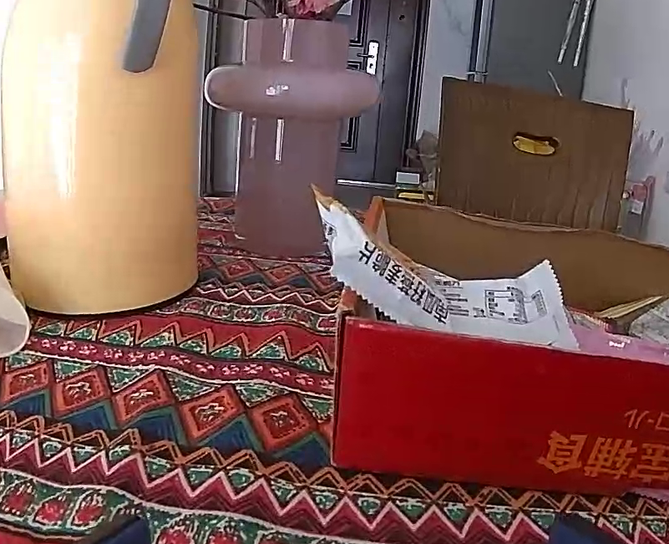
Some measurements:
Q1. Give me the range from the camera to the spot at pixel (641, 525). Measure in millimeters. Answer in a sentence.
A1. The depth of the spot at pixel (641, 525) is 225 millimeters.

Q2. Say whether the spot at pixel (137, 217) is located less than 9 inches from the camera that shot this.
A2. No

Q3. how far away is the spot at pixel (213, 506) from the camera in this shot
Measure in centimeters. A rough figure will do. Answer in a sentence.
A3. The camera is separated from the spot at pixel (213, 506) by 22 centimeters.

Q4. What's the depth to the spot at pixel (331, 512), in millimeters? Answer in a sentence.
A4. The spot at pixel (331, 512) appears at a camera distance of 228 millimeters.

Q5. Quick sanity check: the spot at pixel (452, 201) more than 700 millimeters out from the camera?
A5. Yes

